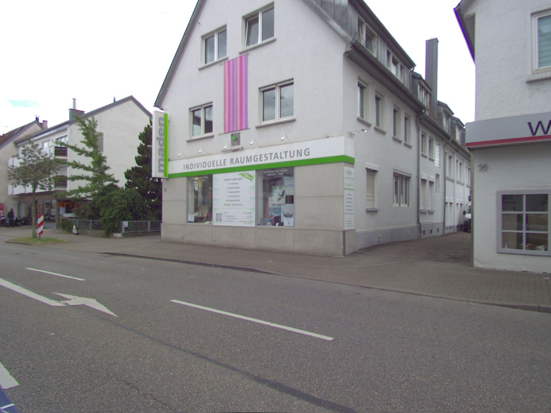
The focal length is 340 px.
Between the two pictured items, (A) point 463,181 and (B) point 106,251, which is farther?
(A) point 463,181

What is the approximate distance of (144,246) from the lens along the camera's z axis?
15.1 meters

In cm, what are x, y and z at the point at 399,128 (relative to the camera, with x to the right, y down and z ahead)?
(568, -352, 1630)

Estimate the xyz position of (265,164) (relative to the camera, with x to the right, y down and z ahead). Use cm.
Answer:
(-39, -154, 1296)

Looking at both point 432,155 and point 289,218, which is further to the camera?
point 432,155

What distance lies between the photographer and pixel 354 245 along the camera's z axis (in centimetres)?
1156

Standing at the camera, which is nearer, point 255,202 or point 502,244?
point 502,244

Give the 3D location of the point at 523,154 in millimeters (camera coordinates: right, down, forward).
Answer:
(5851, -1207, 8565)

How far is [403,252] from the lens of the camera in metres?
11.7

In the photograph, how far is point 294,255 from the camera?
1157 cm

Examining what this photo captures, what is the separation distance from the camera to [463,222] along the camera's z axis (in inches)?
1205

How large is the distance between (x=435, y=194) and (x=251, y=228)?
13.7m

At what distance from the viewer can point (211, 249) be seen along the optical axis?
44.4ft

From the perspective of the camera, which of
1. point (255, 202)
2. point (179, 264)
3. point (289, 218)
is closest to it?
point (179, 264)

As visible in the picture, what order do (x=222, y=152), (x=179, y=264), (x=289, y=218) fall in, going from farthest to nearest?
(x=222, y=152), (x=289, y=218), (x=179, y=264)

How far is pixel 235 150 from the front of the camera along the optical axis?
45.9ft

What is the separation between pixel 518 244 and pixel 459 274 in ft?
6.60

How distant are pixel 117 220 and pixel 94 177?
14.2 metres

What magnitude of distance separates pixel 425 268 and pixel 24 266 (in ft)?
36.9

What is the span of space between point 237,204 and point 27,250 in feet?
32.0

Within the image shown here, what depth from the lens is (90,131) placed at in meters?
25.8

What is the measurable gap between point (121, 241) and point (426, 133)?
1780 centimetres

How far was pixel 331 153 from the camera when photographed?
11.4 meters
